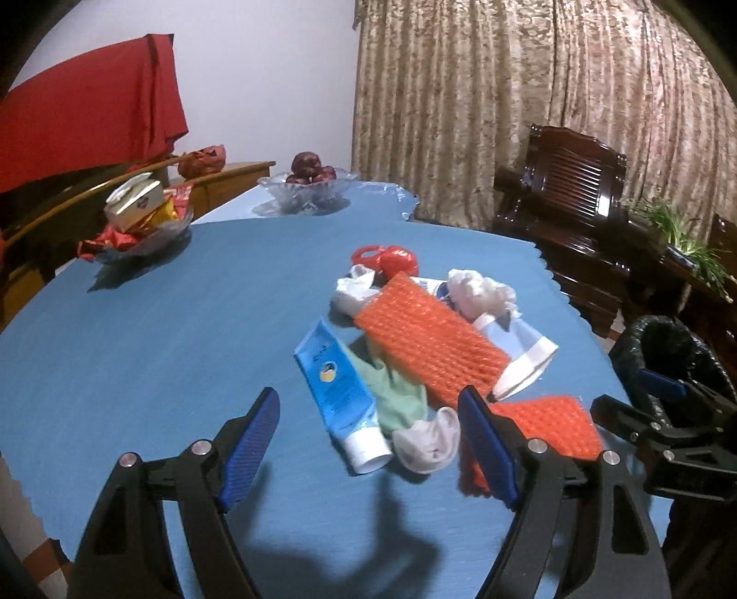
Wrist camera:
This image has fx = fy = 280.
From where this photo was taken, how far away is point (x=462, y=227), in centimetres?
212.9 cm
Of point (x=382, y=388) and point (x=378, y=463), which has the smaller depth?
Point (x=378, y=463)
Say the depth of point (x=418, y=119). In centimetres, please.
184.7 cm
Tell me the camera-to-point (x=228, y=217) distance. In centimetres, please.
65.3 cm
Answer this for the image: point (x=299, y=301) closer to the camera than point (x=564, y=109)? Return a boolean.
True
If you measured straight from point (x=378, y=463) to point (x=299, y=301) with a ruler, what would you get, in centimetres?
22.6 cm
